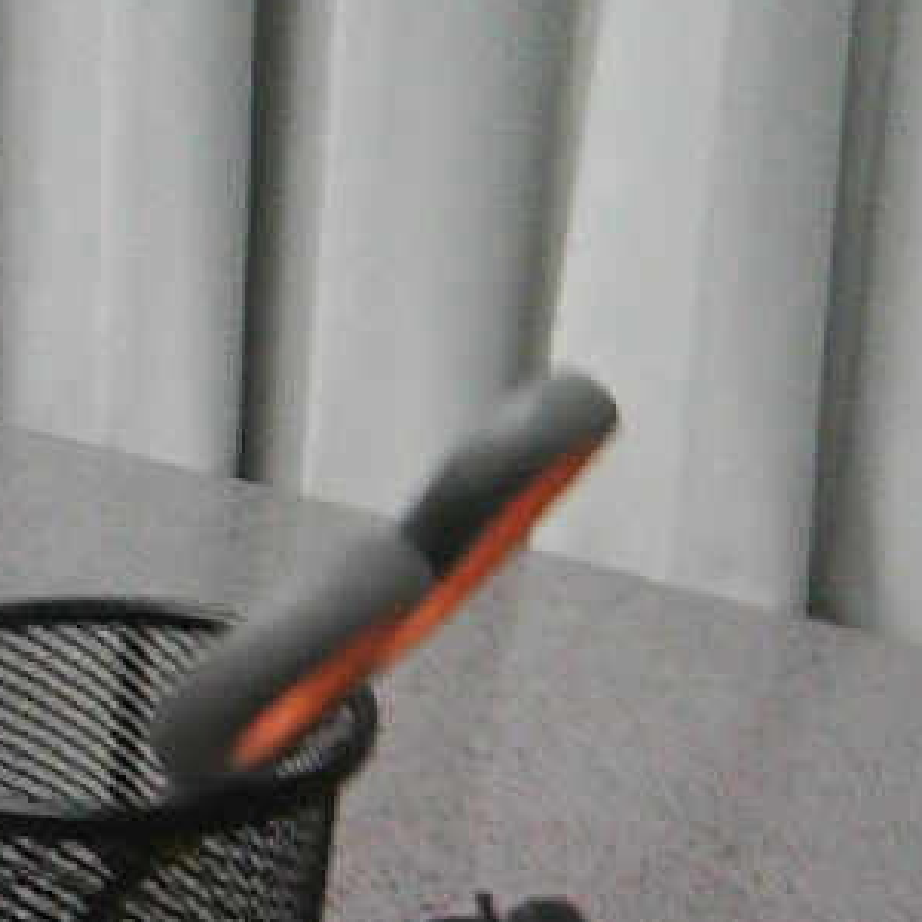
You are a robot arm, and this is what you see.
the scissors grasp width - 15 mm
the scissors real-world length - 73 mm
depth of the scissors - 176 mm
